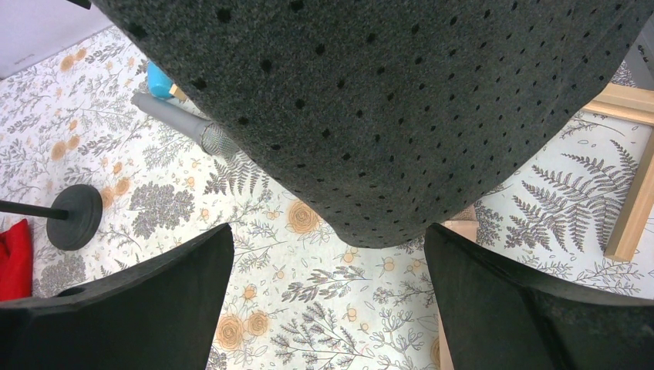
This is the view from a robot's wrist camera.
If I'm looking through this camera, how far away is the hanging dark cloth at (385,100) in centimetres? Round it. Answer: 15
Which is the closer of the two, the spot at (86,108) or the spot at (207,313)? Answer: spot at (207,313)
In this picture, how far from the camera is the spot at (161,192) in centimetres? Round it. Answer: 51
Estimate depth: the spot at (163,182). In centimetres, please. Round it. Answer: 51
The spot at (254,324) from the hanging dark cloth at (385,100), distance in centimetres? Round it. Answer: 35
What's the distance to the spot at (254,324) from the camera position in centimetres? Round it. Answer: 41
